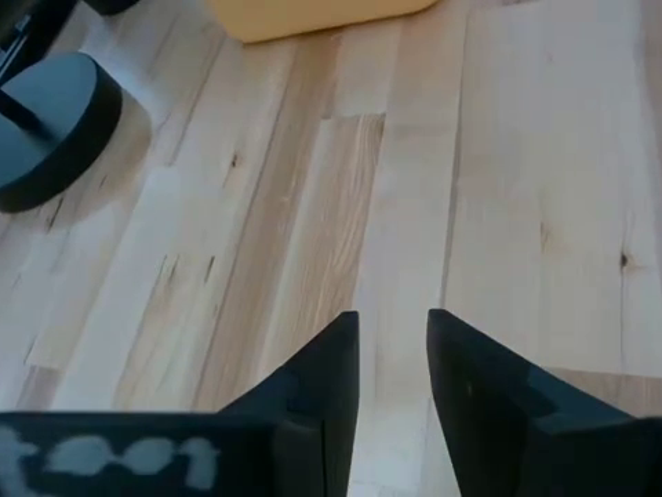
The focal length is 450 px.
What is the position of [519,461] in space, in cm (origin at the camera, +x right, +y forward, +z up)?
(2.6, 5.9, -2.9)

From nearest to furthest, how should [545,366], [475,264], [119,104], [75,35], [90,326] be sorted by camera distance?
[545,366] < [475,264] < [90,326] < [119,104] < [75,35]

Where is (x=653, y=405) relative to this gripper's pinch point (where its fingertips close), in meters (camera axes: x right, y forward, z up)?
(0.104, 0.049, -0.038)

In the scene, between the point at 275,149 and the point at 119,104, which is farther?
the point at 119,104

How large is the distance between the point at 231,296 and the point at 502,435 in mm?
208

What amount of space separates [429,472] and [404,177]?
14.8 centimetres

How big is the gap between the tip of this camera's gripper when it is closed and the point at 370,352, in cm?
10.5

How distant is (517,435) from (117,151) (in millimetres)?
374

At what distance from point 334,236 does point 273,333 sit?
0.061m

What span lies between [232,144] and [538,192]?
0.203 metres

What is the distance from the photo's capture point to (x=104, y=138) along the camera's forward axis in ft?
1.213

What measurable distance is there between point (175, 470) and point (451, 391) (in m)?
0.062

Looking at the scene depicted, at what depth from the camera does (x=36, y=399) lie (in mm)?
274

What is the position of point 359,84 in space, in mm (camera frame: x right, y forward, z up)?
(19, 296, 108)

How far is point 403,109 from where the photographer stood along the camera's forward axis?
0.271m

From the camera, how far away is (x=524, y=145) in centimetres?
22.9

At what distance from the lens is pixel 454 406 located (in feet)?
0.277

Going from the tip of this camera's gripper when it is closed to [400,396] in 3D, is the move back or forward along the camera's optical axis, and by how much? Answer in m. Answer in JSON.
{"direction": "forward", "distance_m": 0.086}

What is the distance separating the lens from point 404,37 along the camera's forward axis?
300 millimetres

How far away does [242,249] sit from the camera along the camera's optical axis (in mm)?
268

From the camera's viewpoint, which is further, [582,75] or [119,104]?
[119,104]

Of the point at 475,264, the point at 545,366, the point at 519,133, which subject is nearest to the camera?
the point at 545,366

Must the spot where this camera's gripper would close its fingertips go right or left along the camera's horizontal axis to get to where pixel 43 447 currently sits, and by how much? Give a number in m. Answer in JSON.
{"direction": "left", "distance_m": 0.039}

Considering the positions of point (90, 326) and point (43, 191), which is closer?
point (90, 326)

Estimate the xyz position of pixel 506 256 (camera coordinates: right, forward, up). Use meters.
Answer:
(0.083, 0.206, -0.004)

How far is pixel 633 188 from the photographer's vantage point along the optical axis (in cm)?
19.7

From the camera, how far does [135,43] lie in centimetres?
43.5
